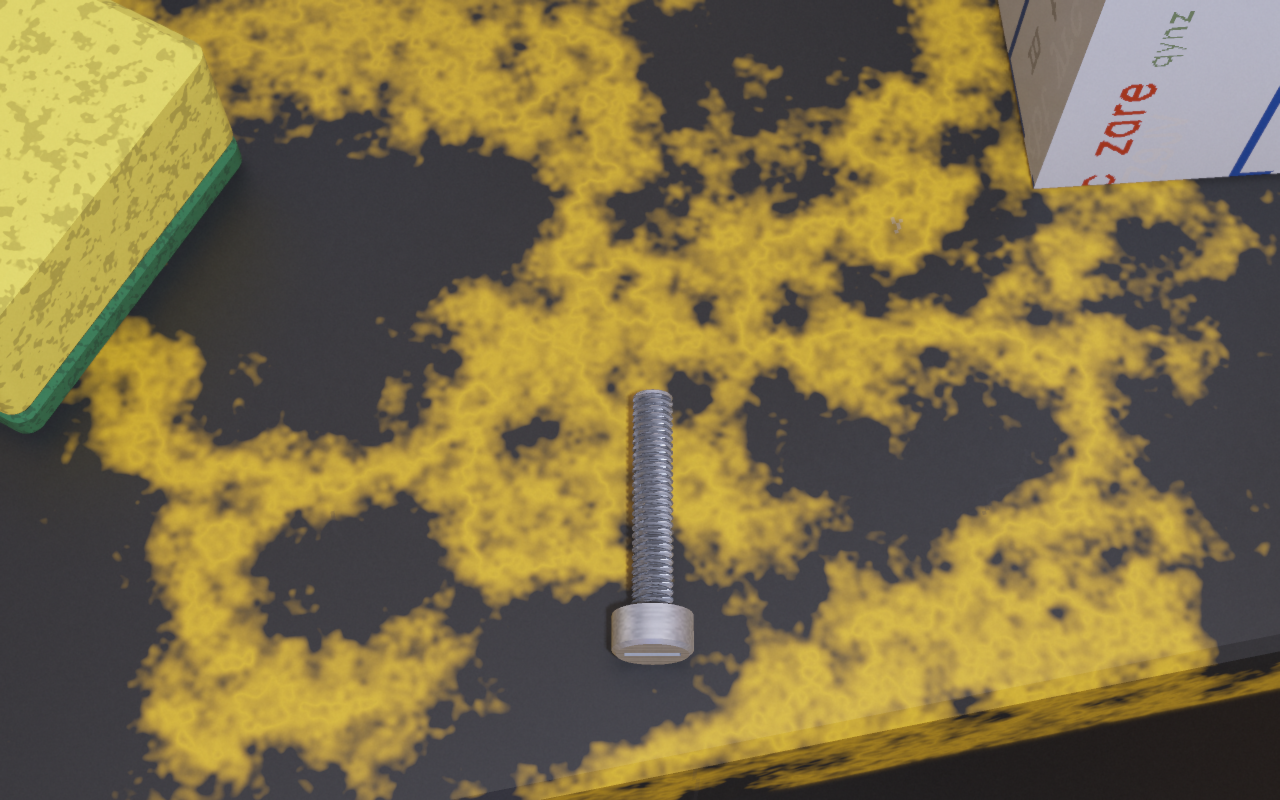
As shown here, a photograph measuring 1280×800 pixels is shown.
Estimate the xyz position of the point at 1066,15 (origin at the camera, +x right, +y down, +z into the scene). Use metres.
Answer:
(0.062, -0.055, 0.261)

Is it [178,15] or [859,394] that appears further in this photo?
[178,15]

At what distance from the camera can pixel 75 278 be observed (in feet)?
0.847

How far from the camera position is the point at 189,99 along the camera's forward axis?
264 mm

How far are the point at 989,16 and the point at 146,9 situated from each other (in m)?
0.140

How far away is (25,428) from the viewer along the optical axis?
0.876 feet

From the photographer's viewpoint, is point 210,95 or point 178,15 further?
point 178,15

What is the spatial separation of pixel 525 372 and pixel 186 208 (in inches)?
2.31

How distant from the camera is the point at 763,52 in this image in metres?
0.298

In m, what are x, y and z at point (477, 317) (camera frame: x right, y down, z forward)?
(-0.025, -0.013, 0.278)

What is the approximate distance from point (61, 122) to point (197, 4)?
5.4 centimetres

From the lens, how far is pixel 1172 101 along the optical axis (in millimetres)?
266

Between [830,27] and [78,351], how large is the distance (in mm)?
131

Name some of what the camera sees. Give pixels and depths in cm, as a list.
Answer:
- bolt (651,607): 24.7 cm

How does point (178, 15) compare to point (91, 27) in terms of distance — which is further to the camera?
point (178, 15)

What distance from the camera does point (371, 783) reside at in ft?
0.815

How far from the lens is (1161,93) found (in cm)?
26.4

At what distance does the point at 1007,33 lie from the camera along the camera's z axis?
0.296 m
